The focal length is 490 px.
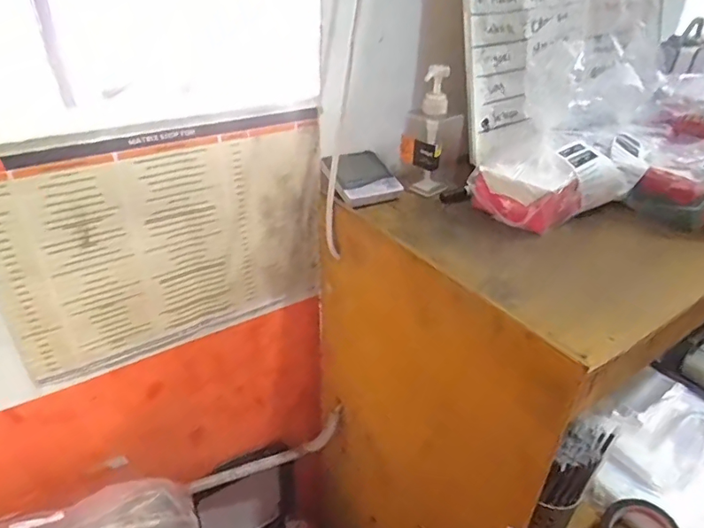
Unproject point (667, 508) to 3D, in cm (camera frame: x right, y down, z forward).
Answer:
(47.1, 36.4, 73.5)

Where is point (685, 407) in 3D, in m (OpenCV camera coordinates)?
(0.594, 0.256, 0.876)

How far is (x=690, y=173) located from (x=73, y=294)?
2.820 ft

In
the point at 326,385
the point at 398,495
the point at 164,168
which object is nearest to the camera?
the point at 164,168

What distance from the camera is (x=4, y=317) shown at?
0.600m

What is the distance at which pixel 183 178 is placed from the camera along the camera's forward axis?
26.28 inches

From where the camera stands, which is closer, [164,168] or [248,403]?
[164,168]

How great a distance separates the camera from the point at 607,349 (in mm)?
1008

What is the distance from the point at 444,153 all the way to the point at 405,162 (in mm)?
70

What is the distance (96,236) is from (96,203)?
0.144 ft

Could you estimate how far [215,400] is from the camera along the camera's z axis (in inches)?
34.66

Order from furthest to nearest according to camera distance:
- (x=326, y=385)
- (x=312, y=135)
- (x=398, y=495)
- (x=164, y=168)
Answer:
(x=326, y=385), (x=398, y=495), (x=312, y=135), (x=164, y=168)

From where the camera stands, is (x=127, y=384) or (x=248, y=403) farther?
(x=248, y=403)

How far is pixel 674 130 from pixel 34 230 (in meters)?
0.910

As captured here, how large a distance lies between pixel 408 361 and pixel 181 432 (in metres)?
0.436

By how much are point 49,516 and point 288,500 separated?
550mm

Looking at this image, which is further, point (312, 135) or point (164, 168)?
point (312, 135)

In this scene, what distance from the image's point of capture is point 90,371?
704 millimetres

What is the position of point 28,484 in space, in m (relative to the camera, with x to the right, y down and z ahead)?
(-0.474, 0.322, 0.720)

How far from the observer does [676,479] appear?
0.776 meters

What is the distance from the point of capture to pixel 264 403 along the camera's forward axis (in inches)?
37.75

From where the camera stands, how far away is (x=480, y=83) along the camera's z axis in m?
0.763

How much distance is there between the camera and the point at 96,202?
1.981ft
